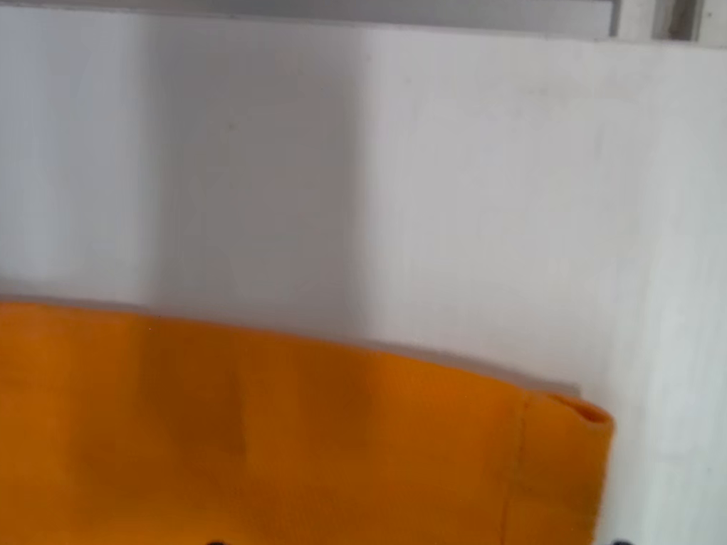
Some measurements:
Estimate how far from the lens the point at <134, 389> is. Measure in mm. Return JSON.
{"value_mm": 121}
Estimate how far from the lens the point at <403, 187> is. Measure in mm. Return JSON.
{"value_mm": 112}
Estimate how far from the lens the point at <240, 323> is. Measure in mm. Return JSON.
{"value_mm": 124}
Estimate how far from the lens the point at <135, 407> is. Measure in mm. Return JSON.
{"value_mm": 122}
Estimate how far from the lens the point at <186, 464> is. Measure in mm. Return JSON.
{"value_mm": 119}
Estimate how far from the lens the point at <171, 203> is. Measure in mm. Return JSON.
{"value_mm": 127}
